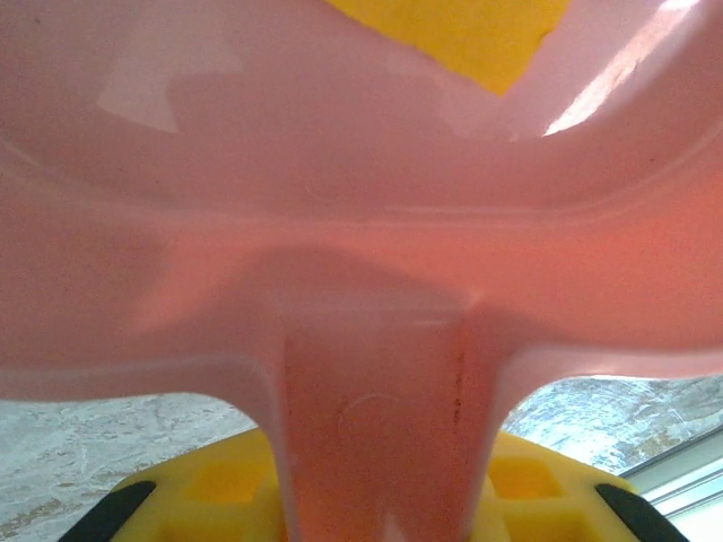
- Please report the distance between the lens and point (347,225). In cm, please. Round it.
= 7
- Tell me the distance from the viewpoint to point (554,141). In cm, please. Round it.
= 8
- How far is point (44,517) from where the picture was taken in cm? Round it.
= 15
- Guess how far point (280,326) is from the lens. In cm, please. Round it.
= 5
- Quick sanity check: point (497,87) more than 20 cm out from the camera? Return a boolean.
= false
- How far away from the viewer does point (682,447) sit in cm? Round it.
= 19
